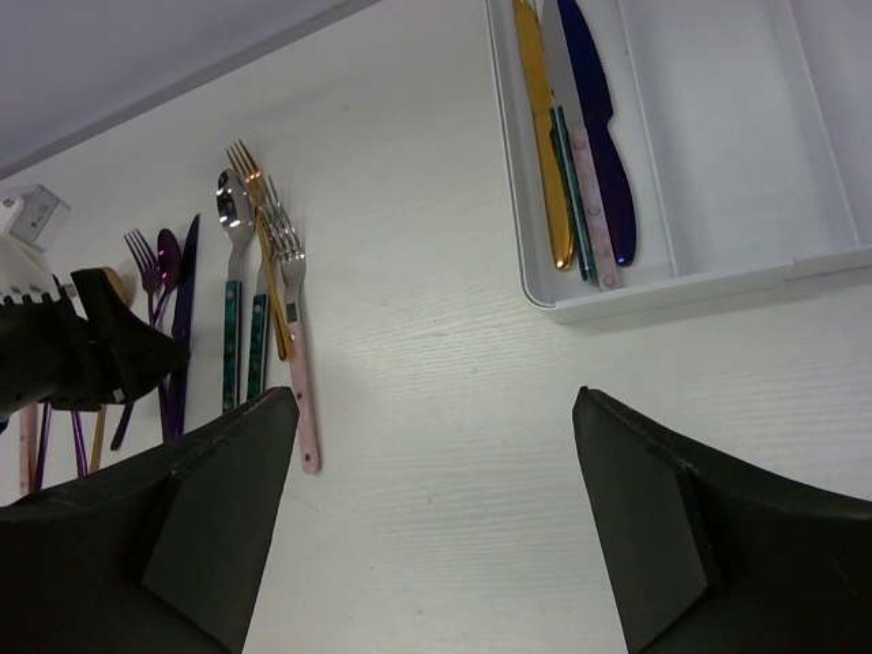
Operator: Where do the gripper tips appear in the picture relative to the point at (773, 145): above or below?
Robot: below
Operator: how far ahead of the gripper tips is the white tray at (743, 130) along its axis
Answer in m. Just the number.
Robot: 0.205
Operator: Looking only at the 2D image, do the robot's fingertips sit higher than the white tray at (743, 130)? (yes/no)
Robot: no
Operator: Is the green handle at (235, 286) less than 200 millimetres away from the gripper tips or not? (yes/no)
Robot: no
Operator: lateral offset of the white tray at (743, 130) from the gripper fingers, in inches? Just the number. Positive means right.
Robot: +7.0
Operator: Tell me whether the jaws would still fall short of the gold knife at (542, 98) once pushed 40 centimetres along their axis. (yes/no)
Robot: no
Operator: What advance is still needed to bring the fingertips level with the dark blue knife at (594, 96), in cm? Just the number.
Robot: 25.6
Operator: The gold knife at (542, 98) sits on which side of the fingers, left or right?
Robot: right
